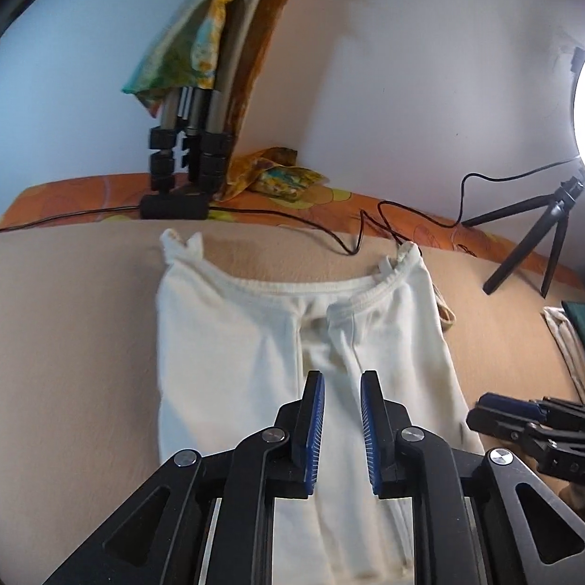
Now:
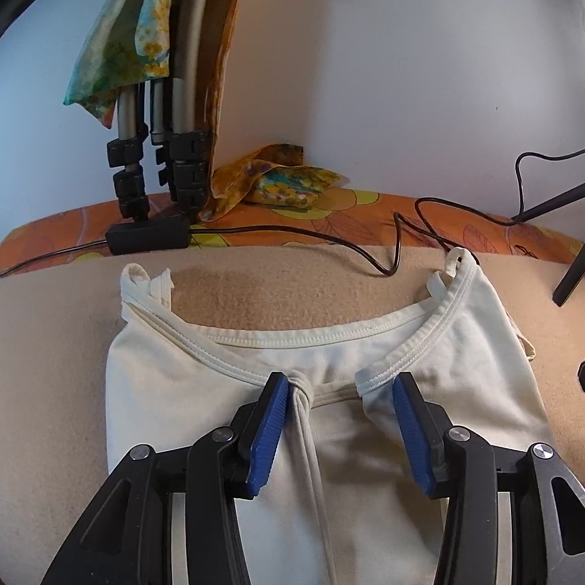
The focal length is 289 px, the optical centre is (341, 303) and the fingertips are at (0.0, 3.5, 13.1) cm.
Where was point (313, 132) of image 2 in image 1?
[306, 141]
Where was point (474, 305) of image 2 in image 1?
[412, 282]
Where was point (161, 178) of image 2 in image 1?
[183, 161]
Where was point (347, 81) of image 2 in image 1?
[339, 106]
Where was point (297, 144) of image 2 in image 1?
[293, 148]
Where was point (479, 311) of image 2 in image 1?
[415, 286]
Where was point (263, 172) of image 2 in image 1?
[266, 169]
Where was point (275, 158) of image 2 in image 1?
[274, 158]
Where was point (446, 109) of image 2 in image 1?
[412, 134]
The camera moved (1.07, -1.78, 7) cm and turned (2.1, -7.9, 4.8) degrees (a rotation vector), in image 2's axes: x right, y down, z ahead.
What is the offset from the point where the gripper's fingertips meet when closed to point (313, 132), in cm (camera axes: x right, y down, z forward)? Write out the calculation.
In image 1: (306, 141)
Lens distortion: large, but it has little effect on this depth
Without the rotation = (306, 141) rotated by (-2.1, 7.9, -4.8) degrees = (334, 158)
Disparity in y = 158 - 132 = 26 px
Pixels from centre = 158 - 303 = -145 px
Depth = (focal length * move down - pixels from centre * move ahead) / disparity = (289 * (-1.78) - (-145) * 7) / 26 = (-514.42 - (-1015)) / 26 = 500.58 / 26 = 19.3 cm
Right of the camera ~ -2.2 cm
Down from the camera ~ -13.1 cm
From the fingertips = (right, down, depth) - fingertips = (-2.2, -13.1, 19.3) - (0.0, 3.5, 13.1) = (-2.2, -16.6, 6.2) cm
Would closing now pinch that exact spot? no
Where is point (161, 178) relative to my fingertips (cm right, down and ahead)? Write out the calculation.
In image 1: (183, 161)
Lens distortion: large, but it has little effect on this depth
Without the rotation = (183, 161) rotated by (-2.1, 7.9, -4.8) degrees = (224, 193)
Disparity in x = 224 - 161 = 63 px
Pixels from centre = 224 - 341 = -117 px
Depth = (focal length * move right - pixels from centre * move ahead) / disparity = (289 * 1.07 - (-117) * 7) / 63 = (309.23 - (-819)) / 63 = 1128.23 / 63 = 17.9 cm
Right of the camera ~ -14.2 cm
Down from the camera ~ -9.8 cm
From the fingertips = (right, down, depth) - fingertips = (-14.2, -9.8, 17.9) - (0.0, 3.5, 13.1) = (-14.2, -13.3, 4.8) cm
Would closing now pinch that exact spot? no
